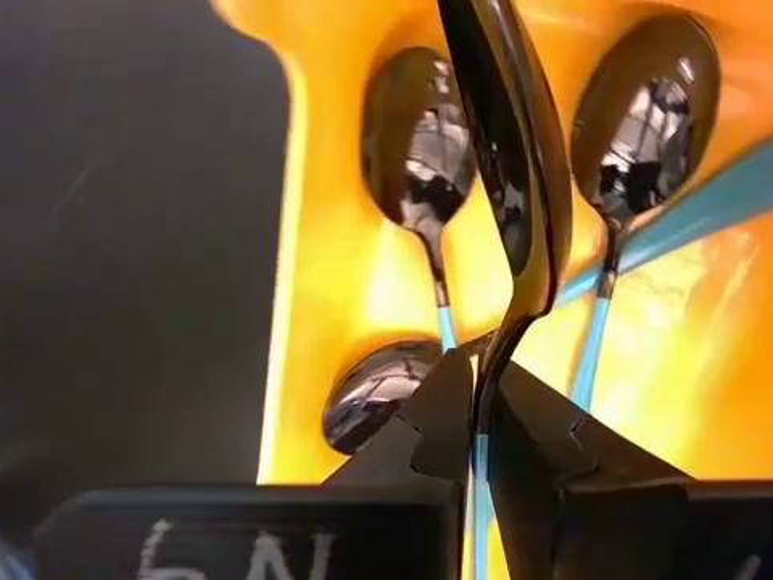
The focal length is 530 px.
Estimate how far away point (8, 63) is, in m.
0.190
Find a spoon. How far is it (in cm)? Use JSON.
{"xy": [416, 160], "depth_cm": 14.2}
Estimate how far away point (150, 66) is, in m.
0.178
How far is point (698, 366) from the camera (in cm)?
16.7
